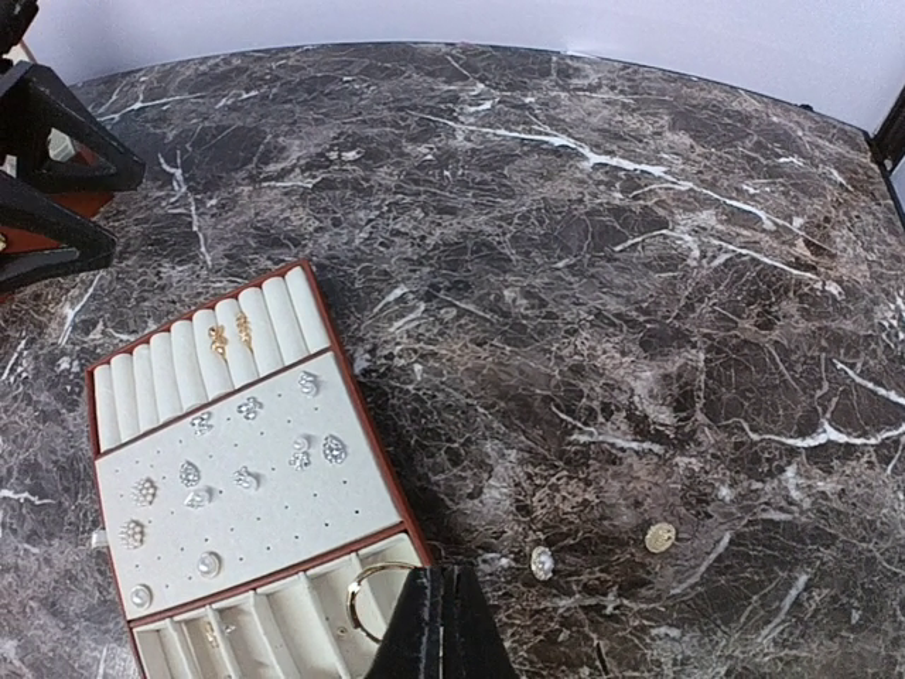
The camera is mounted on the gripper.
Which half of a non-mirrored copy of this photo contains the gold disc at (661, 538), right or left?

right

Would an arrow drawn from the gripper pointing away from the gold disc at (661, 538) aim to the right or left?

left

